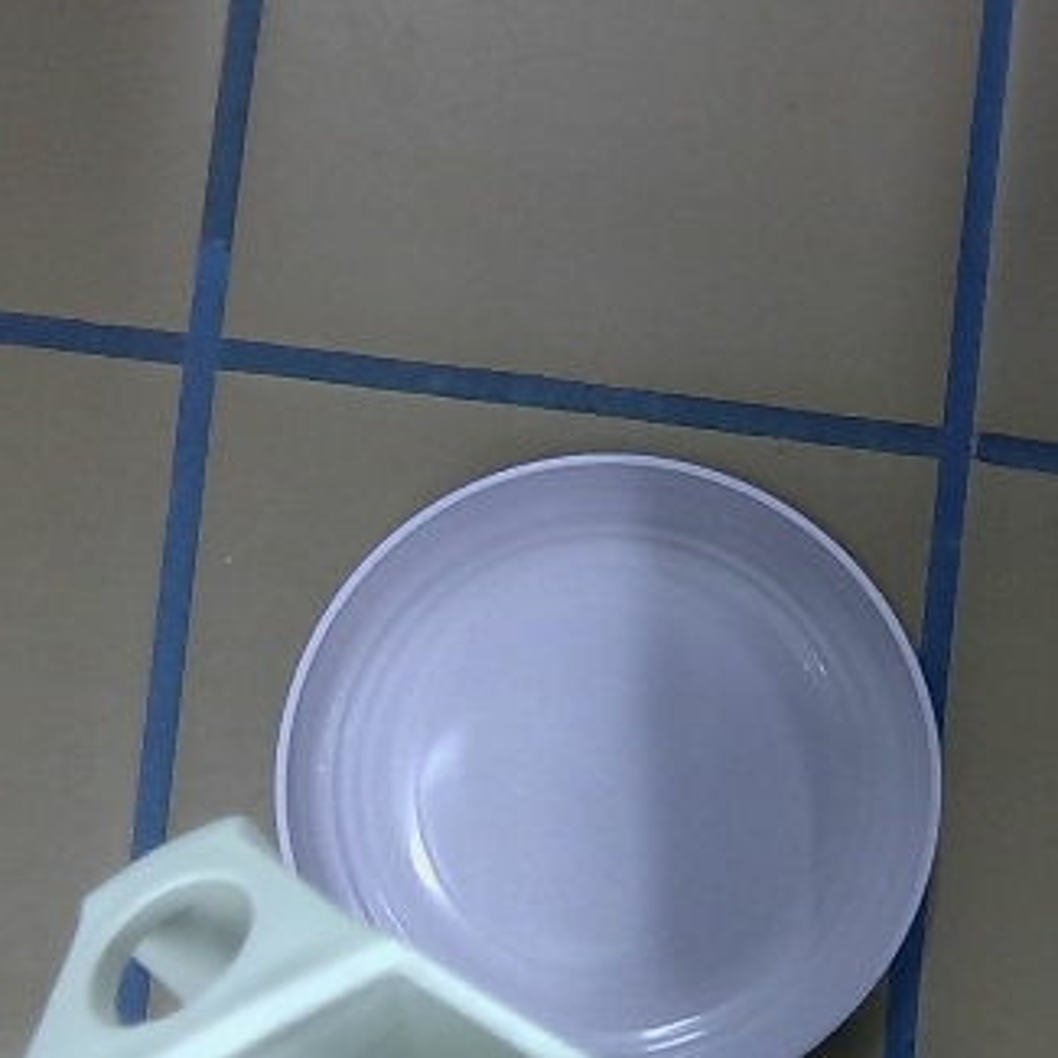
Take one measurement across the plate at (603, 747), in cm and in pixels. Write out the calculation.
Real size ~ 19.7 cm
Edges: (351, 580), (914, 913)
Size in the image = sqrt((914 - 351)**2 + (913 - 580)**2) = 654 px
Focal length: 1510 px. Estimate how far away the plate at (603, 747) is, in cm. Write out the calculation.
Distance from the camera = focal length * real size / size in the image = 1510 * 19.7 / 654 = 45.5 cm
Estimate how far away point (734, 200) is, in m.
0.48
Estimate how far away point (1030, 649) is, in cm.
48.8
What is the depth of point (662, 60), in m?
0.48
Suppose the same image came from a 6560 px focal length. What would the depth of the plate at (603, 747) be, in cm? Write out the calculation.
Distance from the camera = focal length * real size / size in the image = 6560 * 19.7 / 654 = 197.6 cm
